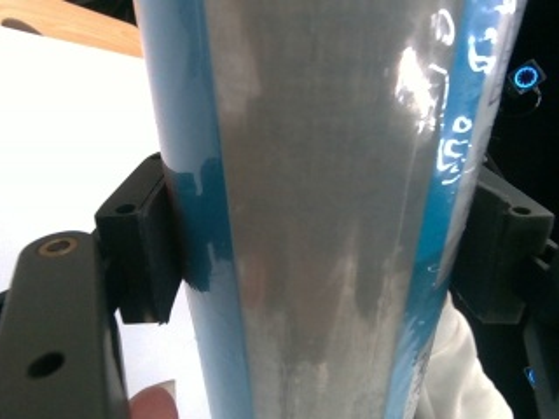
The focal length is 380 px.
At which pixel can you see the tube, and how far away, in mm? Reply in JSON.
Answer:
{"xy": [327, 210], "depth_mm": 67}

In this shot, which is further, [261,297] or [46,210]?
[46,210]

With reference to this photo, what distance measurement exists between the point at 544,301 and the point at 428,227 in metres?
0.028

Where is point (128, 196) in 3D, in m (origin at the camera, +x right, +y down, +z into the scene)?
(-0.033, -0.003, 0.083)

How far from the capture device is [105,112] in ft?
1.361

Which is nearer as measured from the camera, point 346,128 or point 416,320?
point 346,128

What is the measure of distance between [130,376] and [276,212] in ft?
0.833

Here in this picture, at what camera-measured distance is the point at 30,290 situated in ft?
0.206

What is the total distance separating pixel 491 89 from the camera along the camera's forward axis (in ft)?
0.214

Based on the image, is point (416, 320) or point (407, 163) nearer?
point (407, 163)

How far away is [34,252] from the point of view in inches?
2.84

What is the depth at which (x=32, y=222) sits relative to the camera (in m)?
0.274

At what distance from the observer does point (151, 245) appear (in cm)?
7.9

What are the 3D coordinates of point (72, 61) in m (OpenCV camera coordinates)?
(-0.228, -0.163, 0.420)

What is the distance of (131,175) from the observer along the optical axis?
0.307ft

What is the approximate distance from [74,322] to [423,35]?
0.220 ft

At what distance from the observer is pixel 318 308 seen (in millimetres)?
76

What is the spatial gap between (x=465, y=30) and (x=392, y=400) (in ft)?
0.280
